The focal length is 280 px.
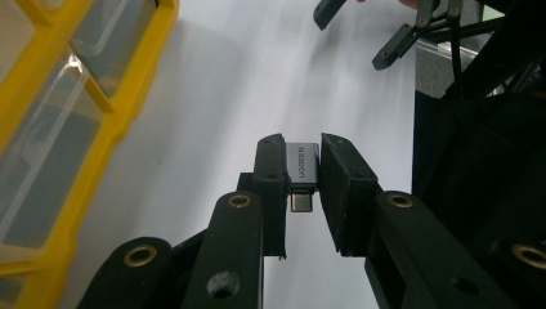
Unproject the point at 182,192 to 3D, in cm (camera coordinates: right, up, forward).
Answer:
(-7.9, -3.3, 24.4)

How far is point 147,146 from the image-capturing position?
0.821 ft

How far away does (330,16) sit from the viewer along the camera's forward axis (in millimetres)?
281

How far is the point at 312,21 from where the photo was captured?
332mm

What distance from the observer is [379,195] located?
0.246 feet

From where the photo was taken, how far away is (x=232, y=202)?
7.4cm

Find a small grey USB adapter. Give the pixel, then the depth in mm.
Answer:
[303, 165], 106 mm

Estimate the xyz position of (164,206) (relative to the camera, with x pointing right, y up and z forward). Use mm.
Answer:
(-93, -44, 237)

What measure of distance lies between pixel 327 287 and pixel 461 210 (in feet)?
0.552

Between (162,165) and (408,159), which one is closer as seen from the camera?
(162,165)

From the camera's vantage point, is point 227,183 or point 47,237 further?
point 227,183

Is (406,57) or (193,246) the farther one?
(406,57)

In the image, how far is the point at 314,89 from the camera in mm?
304

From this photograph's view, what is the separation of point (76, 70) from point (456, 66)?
19.65 inches

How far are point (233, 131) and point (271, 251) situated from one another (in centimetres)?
19.6

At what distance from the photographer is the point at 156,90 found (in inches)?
10.58

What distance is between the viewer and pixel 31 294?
7.10 inches

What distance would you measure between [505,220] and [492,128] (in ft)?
0.394
